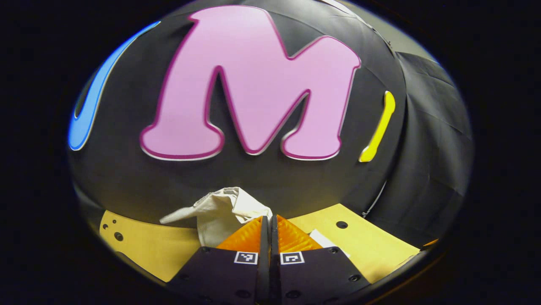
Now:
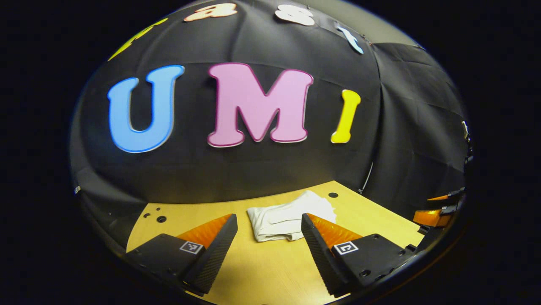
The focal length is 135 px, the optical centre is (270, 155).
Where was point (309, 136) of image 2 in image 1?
[340, 151]
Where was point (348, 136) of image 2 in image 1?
[374, 153]
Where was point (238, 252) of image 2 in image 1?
out of view
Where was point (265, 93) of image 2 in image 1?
[289, 55]
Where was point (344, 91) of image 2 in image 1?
[386, 93]
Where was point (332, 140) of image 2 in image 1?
[360, 159]
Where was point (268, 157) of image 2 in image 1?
[267, 184]
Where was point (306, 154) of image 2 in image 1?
[325, 178]
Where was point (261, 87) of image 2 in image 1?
[282, 44]
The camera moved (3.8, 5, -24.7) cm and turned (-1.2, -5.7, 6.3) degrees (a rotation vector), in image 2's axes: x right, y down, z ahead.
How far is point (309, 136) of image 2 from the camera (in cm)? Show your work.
Same point in image 1: (340, 151)
Lens distortion: too large to triangulate
Estimated depth ≈ 52.4 cm
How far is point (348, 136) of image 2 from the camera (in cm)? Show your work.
Same point in image 1: (374, 153)
Lens distortion: too large to triangulate
Estimated depth ≈ 61.4 cm
